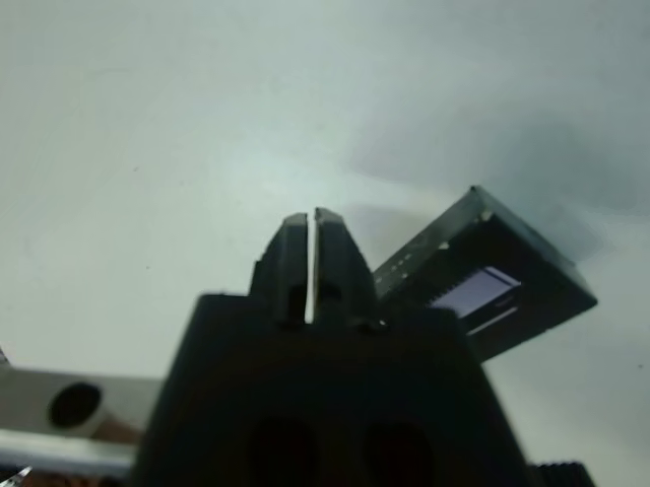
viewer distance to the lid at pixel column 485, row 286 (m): 0.116
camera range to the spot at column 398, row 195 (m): 0.140
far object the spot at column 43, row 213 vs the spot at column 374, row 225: spot at column 43, row 213
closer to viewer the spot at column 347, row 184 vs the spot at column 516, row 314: spot at column 516, row 314
